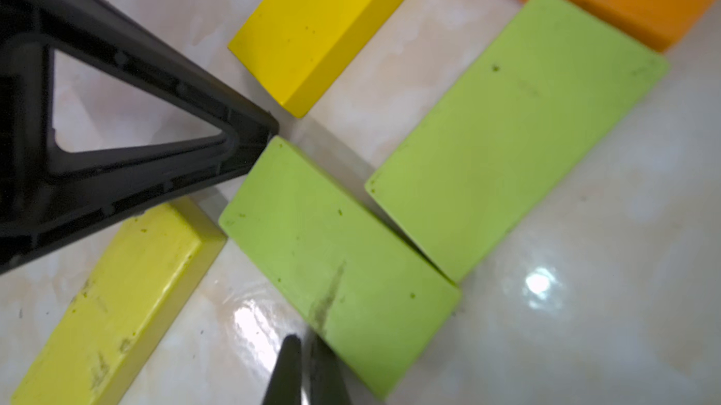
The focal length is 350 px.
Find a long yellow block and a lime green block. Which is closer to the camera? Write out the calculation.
Long yellow block: pixel (165, 247), depth ~ 10.7 cm
Lime green block: pixel (562, 75), depth ~ 7.5 cm
Compare the depths: 7.5 < 10.7
Closer to the camera: lime green block
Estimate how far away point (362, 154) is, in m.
0.104
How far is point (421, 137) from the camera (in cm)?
8.4
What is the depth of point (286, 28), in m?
0.104
